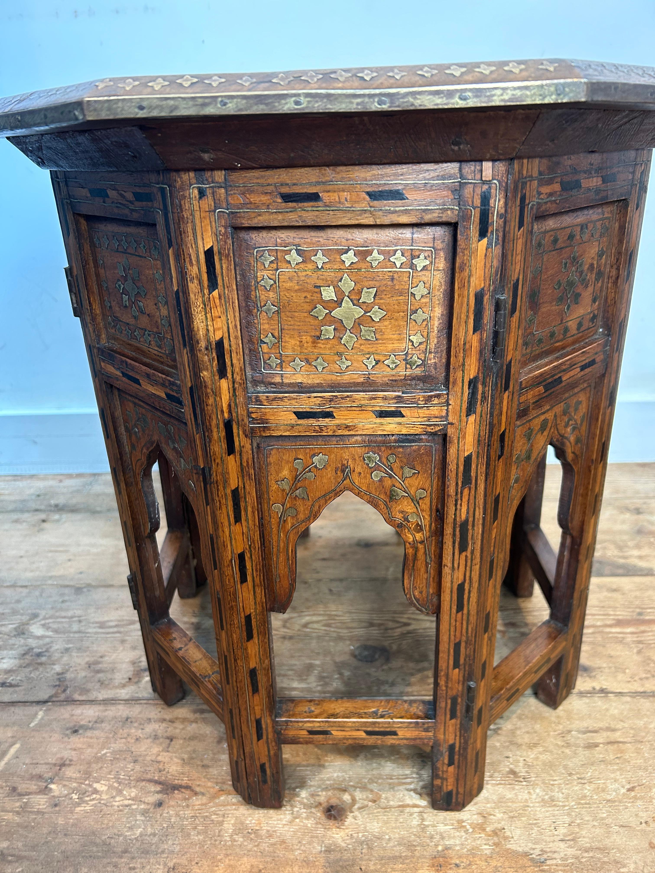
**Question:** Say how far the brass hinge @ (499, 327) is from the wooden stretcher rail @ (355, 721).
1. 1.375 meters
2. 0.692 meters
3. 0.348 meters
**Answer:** 3

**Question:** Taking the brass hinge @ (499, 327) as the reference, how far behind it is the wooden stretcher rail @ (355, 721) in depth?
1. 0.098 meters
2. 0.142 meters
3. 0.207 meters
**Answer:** 2

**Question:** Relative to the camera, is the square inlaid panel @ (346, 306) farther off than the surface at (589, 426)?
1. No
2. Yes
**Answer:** 1

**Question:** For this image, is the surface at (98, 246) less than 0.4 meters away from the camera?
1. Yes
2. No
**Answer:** 2

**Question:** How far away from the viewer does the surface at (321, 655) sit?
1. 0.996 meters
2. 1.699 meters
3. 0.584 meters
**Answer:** 1

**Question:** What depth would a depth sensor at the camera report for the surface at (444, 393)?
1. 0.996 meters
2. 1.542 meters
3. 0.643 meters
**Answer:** 3

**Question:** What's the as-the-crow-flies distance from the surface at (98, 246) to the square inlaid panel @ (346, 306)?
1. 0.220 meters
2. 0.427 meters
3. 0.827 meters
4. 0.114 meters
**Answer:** 1

